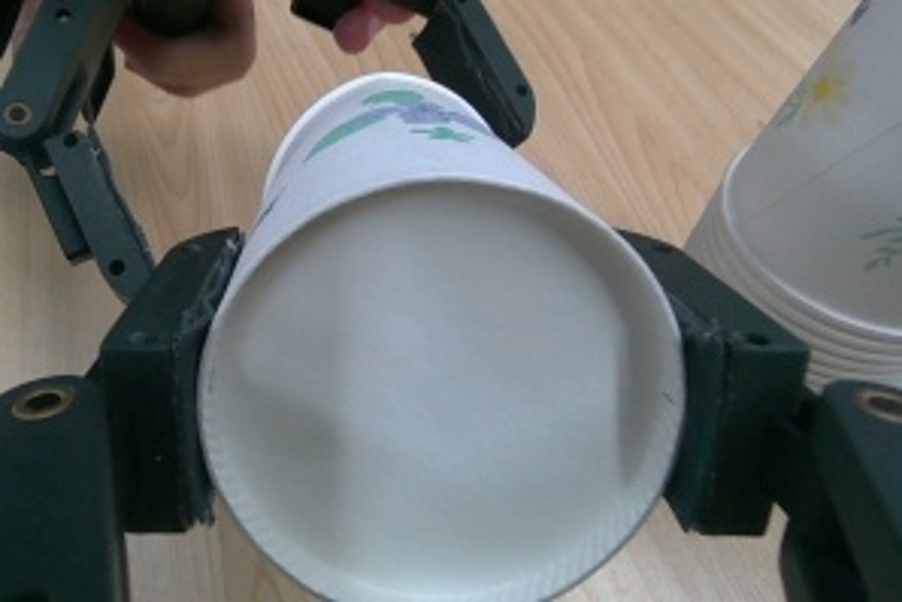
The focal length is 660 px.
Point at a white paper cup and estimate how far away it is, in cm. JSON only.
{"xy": [443, 388], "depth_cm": 7.7}
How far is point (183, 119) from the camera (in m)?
0.372
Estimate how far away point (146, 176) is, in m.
0.347
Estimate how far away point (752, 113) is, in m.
0.337
